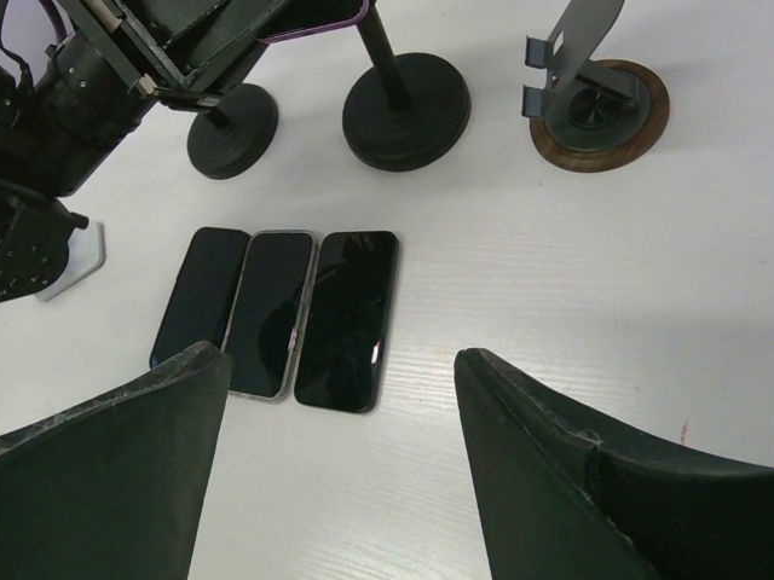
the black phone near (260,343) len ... 148 mm.
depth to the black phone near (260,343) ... 448 mm.
